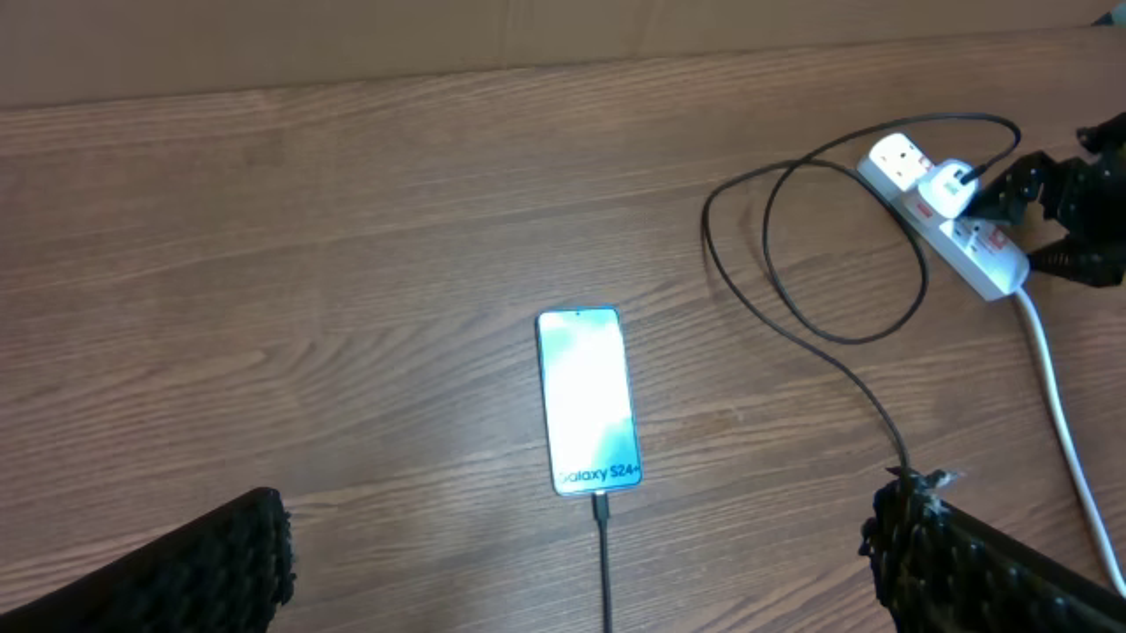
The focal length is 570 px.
Before the grasp: does the phone at [588, 403] fit within a 3 cm grip aperture? Return JSON.
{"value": false}
Along whichever side is longest, how long is the phone at [588, 403]? Use cm. Return JSON.
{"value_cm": 15.8}
So how far away from us is the white plug at [924, 190] in this picture? Use cm. Return JSON.
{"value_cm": 56.7}
